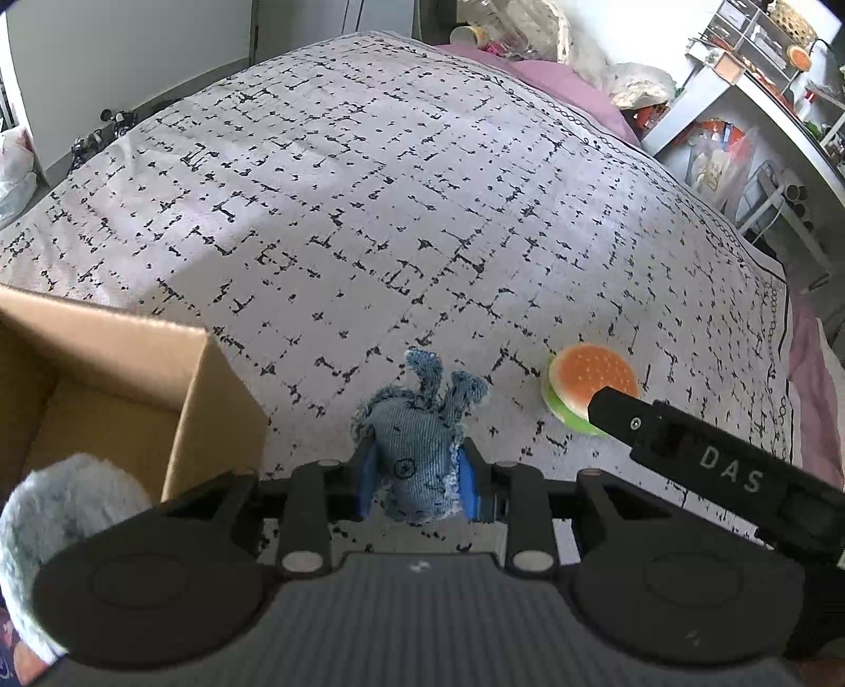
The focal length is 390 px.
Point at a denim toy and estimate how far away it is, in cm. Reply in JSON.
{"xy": [418, 428], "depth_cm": 14.3}
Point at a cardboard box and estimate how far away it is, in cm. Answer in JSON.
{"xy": [145, 395], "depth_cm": 15.3}
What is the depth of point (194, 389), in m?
0.098
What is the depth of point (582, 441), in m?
0.211
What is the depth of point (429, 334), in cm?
22.6
